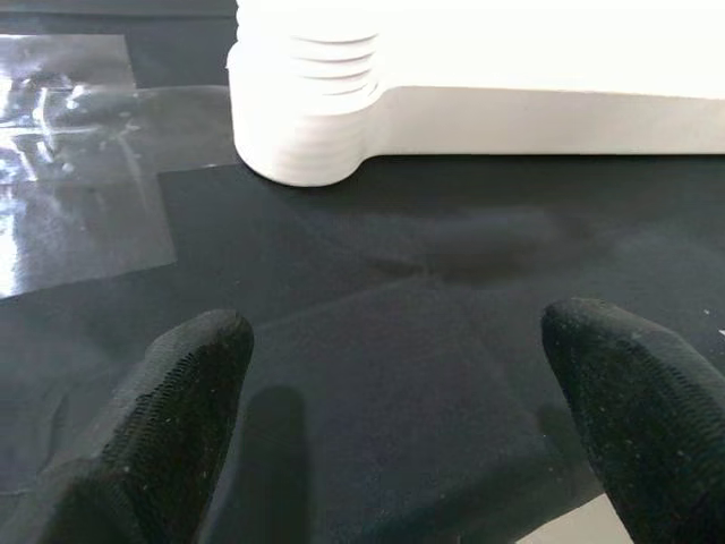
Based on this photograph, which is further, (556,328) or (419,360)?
(419,360)

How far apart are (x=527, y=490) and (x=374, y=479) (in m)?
0.045

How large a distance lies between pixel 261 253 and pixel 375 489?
3.26 inches

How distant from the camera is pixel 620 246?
0.657 feet

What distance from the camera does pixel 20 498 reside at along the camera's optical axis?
3.88 inches

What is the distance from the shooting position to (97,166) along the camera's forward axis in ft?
0.538

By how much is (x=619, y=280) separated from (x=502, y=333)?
0.221 feet

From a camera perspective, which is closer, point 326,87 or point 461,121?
point 326,87

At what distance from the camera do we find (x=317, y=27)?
0.132 meters

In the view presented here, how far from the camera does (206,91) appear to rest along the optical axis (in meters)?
0.206

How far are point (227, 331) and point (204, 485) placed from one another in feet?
0.089

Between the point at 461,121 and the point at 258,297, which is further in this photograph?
the point at 461,121

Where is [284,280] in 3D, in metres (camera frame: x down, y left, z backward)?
(0.000, 0.027, -0.150)

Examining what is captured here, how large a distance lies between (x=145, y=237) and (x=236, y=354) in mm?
81

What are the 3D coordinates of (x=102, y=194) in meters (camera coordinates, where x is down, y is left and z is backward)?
(-0.031, 0.092, -0.156)

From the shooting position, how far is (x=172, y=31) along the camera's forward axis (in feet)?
0.766

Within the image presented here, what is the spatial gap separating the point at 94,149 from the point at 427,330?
14.1cm

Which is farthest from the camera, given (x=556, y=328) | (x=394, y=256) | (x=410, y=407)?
(x=394, y=256)

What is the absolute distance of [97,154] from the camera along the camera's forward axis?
6.60 inches

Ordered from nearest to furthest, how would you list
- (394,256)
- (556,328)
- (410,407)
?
(556,328)
(410,407)
(394,256)

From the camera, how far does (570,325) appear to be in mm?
90

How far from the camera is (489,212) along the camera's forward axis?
196mm

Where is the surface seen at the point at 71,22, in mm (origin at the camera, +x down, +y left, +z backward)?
(-128, 144, -217)
